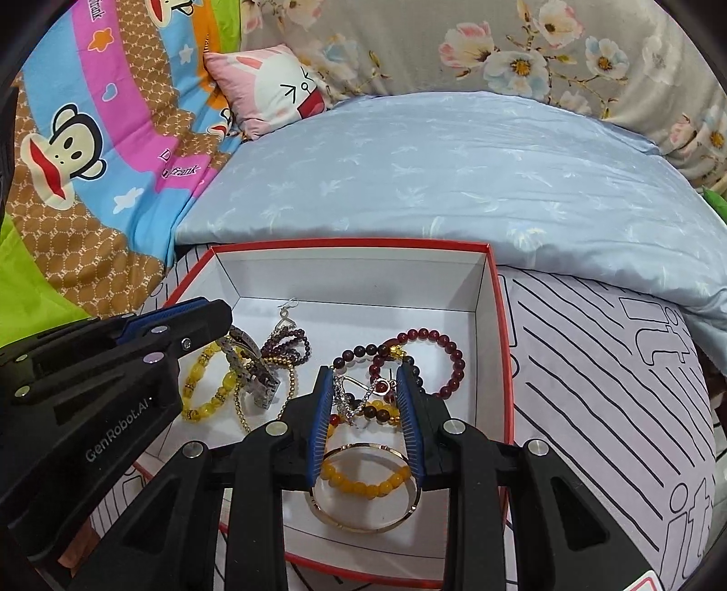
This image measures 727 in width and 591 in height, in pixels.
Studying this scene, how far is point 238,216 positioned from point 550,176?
0.42 meters

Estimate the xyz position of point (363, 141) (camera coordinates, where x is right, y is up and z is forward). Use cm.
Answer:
(-0.2, 29.4, 44.4)

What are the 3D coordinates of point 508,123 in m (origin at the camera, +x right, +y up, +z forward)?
(0.336, 0.427, 0.495)

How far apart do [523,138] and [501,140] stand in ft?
0.24

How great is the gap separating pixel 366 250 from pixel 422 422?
5.36 inches

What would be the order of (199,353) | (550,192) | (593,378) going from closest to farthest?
(593,378) < (199,353) < (550,192)

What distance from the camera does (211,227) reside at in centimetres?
31.7

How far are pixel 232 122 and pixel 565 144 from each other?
0.85 m

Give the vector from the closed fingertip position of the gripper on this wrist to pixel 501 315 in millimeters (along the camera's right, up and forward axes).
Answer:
(67, 32, 1)

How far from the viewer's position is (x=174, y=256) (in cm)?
36.0

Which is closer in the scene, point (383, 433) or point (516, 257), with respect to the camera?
point (383, 433)

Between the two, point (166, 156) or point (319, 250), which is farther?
point (166, 156)

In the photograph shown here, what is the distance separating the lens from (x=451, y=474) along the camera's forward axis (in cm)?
6.2

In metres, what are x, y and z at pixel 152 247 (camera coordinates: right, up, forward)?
(-0.318, 0.087, 0.329)

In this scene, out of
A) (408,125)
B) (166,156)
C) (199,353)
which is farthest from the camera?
(408,125)

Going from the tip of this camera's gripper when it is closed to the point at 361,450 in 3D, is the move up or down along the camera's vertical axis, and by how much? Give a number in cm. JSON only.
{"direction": "down", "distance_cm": 5.0}

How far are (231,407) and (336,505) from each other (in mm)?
105

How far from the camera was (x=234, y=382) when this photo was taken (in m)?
0.20

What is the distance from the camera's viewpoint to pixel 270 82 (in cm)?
59.5

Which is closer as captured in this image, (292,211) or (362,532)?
(362,532)

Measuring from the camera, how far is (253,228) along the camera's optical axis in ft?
0.97

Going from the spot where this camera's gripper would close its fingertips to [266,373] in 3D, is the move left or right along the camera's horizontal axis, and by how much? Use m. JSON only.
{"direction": "left", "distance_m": 0.068}

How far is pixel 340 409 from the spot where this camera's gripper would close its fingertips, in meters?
0.05

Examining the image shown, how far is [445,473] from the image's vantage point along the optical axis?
0.202 ft

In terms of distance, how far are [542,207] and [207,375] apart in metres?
0.36

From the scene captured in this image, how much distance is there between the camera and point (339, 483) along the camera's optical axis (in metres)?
0.14

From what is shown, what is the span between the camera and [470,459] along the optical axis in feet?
0.20
